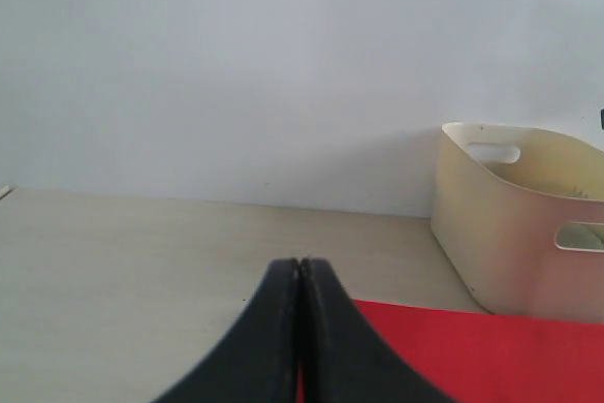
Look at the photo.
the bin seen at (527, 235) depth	47.5 cm.
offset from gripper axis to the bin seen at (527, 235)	21.1 cm to the right, then 16.0 cm down.
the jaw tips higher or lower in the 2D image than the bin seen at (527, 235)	Lower.
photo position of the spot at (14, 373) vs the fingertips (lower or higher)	Lower.
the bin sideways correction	21.1 cm to the right.
